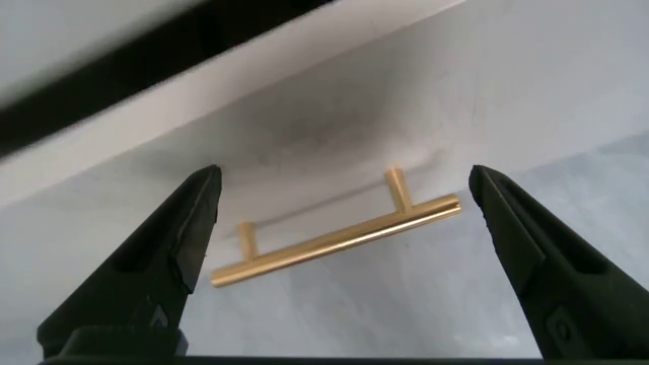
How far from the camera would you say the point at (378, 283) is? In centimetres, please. 42.5 cm
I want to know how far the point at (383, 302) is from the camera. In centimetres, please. 42.3 cm
